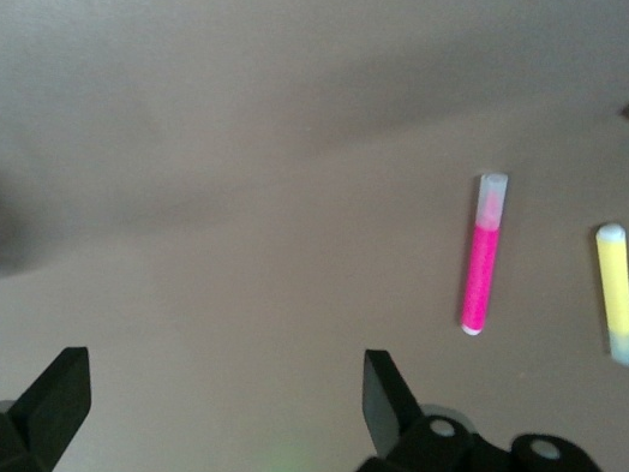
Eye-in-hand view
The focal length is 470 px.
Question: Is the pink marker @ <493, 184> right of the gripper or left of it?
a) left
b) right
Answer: b

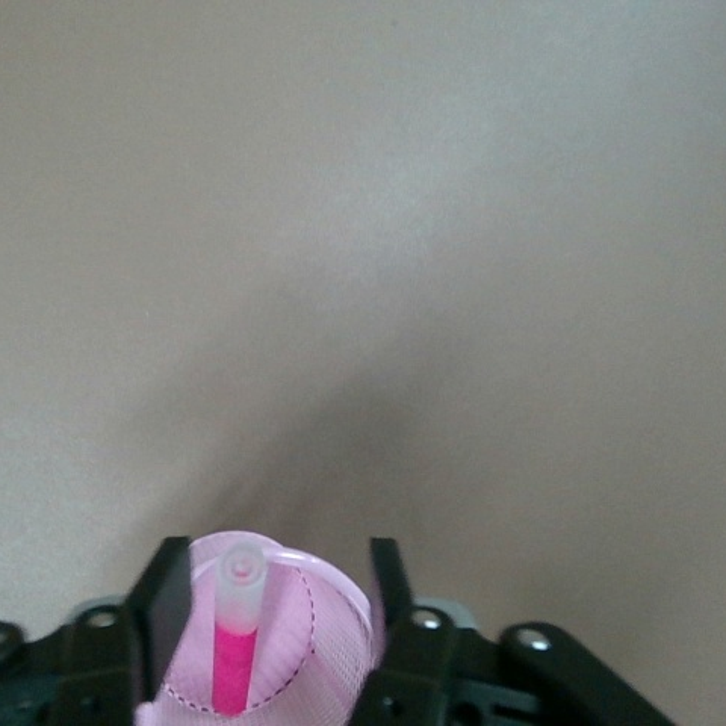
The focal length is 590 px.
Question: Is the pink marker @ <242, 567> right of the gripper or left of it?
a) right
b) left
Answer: b

